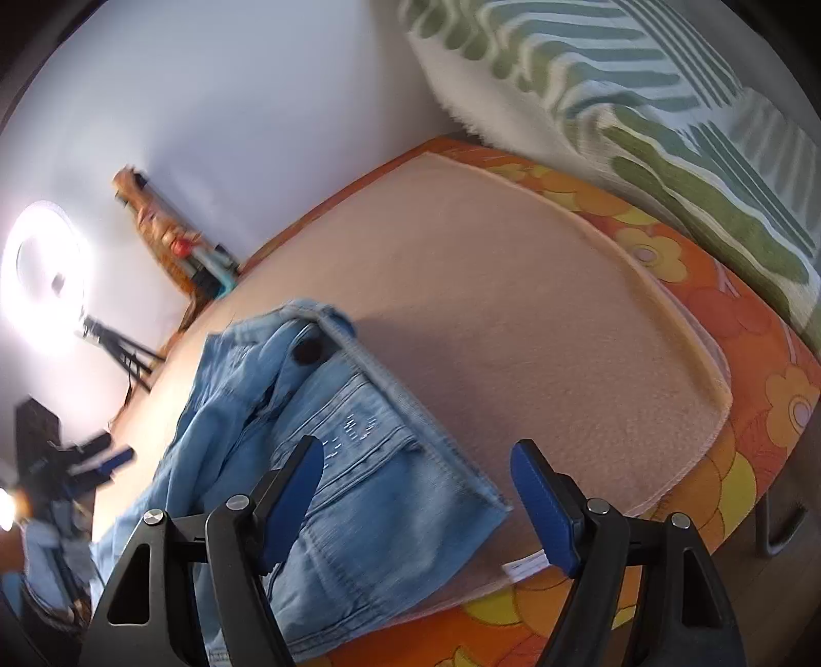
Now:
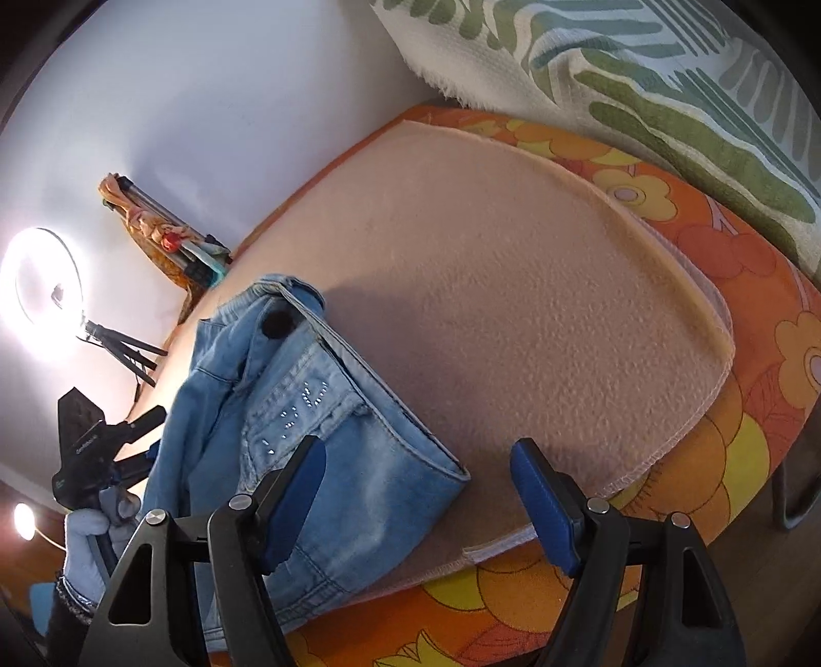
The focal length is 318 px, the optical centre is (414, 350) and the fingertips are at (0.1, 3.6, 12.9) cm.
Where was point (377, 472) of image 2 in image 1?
[428, 504]
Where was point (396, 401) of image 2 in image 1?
[444, 440]
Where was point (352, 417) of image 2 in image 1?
[402, 452]
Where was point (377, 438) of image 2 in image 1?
[429, 474]
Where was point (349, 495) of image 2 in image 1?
[397, 525]
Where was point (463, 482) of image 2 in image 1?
[506, 512]
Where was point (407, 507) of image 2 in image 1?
[454, 536]
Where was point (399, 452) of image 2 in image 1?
[452, 487]
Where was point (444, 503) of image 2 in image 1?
[487, 531]
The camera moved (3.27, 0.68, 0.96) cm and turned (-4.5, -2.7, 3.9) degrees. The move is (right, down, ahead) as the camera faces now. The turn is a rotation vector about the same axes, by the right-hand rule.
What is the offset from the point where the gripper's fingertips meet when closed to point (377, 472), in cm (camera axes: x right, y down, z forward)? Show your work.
In image 1: (428, 504)
Lens distortion: small
With the camera's turn undone = (428, 504) rotated by (4.5, 2.7, -3.9) degrees = (452, 473)
Shift in x = 452 − 377 = 75 px
Pixels from centre = 452 − 414 = 38 px
Depth = (focal length × move right − pixels from centre × move ahead) ÷ shift = (318 × 3.27 − 38 × 0.96) ÷ 75 = (1039.86 − 36.48) ÷ 75 = 1003.38 ÷ 75 = 13.4 cm
Right of the camera ≈ -1.6 cm
Down from the camera ≈ 5.4 cm
From the fingertips = (right, down, depth) − fingertips = (-1.6, 5.4, 13.4) − (0.1, 3.6, 12.9) = (-1.7, 1.8, 0.5) cm
If I closed now, would that point be between the fingertips? maybe
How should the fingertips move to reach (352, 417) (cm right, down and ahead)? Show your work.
In image 1: (402, 452)
Lens distortion: small
With the camera's turn undone = (402, 452) rotated by (4.5, 2.7, -3.9) degrees = (423, 425)
Shift in x = 423 − 352 = 71 px
Pixels from centre = 423 − 414 = 9 px
Depth = (focal length × move right − pixels from centre × move ahead) ÷ shift = (318 × 3.27 − 9 × 0.96) ÷ 71 = (1039.86 − 8.64) ÷ 71 = 1031.22 ÷ 71 = 14.5 cm
Right of the camera = (x − centre x) × depth ÷ focal length = (352 − 414) × 14.5 ÷ 318 = -2.8 cm
Down from the camera = (y − centre y) × depth ÷ focal length = (417 − 350) × 14.5 ÷ 318 = 3.1 cm
From the fingertips = (right, down, depth) − fingertips = (-2.8, 3.1, 14.5) − (0.1, 3.6, 12.9) = (-2.9, -0.5, 1.6) cm
If I closed now, would that point be between the fingertips? no
